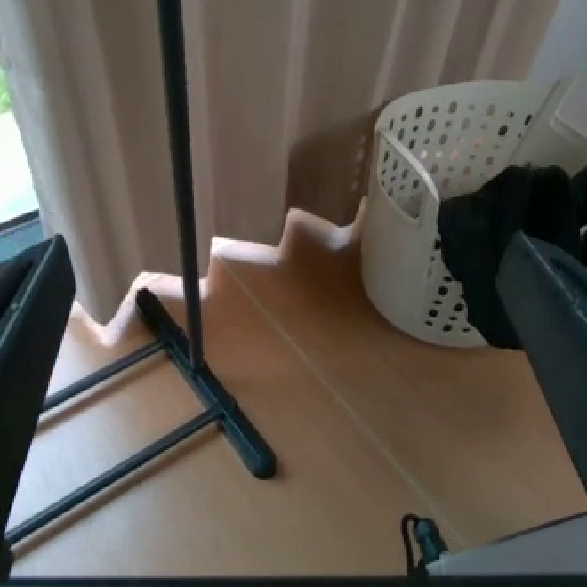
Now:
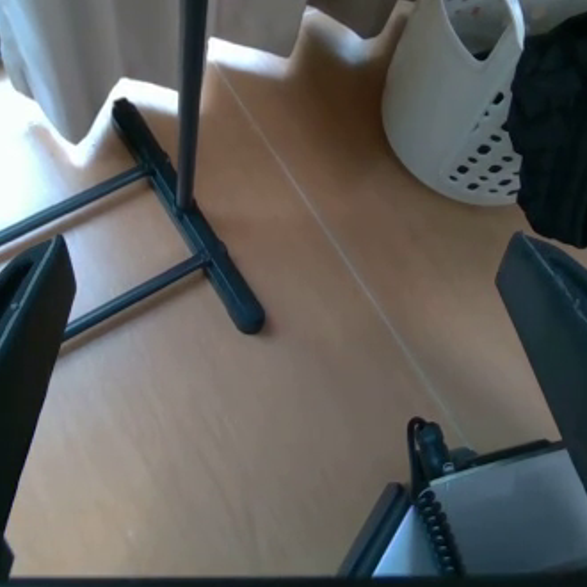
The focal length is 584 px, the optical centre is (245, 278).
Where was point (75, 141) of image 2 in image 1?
[104, 322]
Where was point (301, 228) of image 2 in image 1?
[302, 381]
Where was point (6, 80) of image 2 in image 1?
hidden
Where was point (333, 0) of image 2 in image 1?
[311, 201]
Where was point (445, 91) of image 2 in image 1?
[400, 249]
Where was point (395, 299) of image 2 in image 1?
[396, 436]
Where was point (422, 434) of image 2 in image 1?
[417, 529]
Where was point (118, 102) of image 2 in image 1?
[140, 291]
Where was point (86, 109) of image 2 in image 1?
[112, 292]
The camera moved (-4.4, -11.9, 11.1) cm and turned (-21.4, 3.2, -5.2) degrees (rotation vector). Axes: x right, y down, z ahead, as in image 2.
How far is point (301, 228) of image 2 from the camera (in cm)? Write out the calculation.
Match in image 1: (302, 381)
Lens distortion: small
Without the rotation = (302, 381) rotated by (21.4, -3.2, 5.2) degrees = (269, 164)
Disparity in y = 164 − 228 = -64 px
Pixels from centre = 164 − 278 = -114 px
Depth = (focal length × move down − pixels from centre × move ahead) / disparity = (584 × (-11.9) − (-114) × 11.1) / (-64) = (-6949.6 − (-1265.4)) / (-64) = -5684.2 / (-64) = 88.8 cm
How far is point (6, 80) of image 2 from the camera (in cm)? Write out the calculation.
Match in image 1: hidden, so can't triangulate
Estimated depth ≈ 93.5 cm
